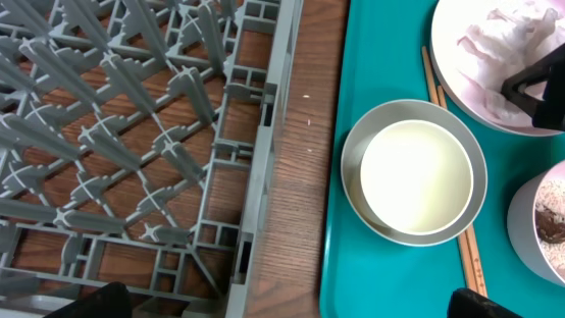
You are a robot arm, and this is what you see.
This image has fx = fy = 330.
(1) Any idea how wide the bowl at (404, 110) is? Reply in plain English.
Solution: The estimated width of the bowl at (404, 110) is 12.0 cm.
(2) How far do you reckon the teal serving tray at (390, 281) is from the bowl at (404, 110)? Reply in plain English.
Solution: distance from the teal serving tray at (390, 281) to the bowl at (404, 110) is roughly 14.9 cm
